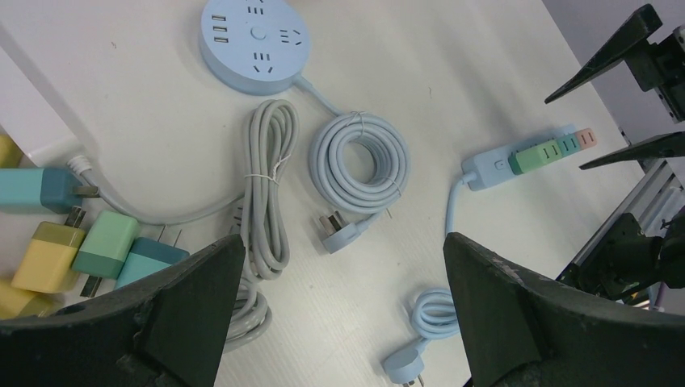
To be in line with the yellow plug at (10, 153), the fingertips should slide 24.0cm to the left.
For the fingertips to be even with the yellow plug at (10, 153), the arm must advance 10.3cm.
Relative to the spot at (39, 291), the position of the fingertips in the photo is higher.
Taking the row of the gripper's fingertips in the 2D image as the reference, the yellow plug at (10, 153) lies above it.
